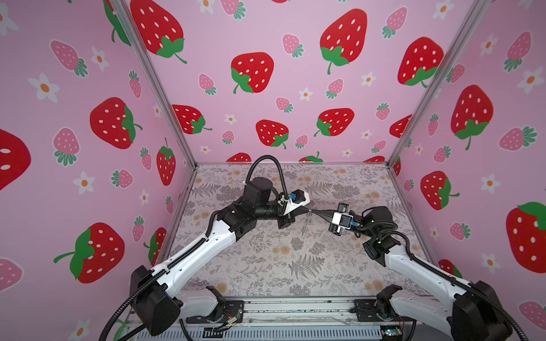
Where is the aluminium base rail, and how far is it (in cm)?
(275, 312), 76.7 cm
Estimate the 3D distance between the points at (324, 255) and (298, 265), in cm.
12.4
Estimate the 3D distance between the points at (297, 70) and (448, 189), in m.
0.789
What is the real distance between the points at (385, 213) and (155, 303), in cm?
57.9
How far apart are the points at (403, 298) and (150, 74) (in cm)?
121.2
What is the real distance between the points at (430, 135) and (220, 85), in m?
0.979
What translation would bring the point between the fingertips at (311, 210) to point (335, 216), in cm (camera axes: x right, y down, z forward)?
5.1, 0.2, -10.2
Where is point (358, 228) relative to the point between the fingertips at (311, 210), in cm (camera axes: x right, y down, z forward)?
11.0, 3.1, -11.6
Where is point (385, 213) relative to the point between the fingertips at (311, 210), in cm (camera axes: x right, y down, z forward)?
19.4, -0.5, -9.0
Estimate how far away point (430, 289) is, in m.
0.488
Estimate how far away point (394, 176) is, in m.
1.243
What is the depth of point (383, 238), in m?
0.628
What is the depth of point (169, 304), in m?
0.409
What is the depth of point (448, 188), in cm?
83.8
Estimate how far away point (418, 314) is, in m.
0.559
